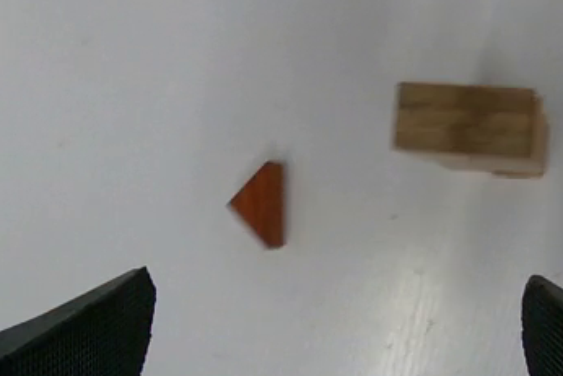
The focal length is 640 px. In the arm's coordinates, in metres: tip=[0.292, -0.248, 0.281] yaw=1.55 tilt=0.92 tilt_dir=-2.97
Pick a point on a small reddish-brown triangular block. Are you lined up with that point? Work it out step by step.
Small reddish-brown triangular block: pixel (257, 201)
Where the gripper would land, going straight down: (457, 243)
Error right in the image ≈ -0.129 m
Error up in the image ≈ 0.026 m
Image right, in the arm's axes = (cos(yaw), sin(yaw)) = (cos(1.55), sin(1.55)) = (0.021, 1.000)
Image up, in the arm's axes = (-sin(yaw), cos(yaw)) = (-1.000, 0.021)
Move = error right · image right + error up · image up = -0.129 · (0.021, 1.000) + 0.026 · (-1.000, 0.021) = (-0.029, -0.128) m
Target = tip + move = (0.292, -0.248) + (-0.029, -0.128) = (0.263, -0.376) m
Length of the move = √((-0.029)² + (-0.128)²) = 0.131 m
Lined up (within 0.02 m)? 0.131 ≥ 0.02, so no
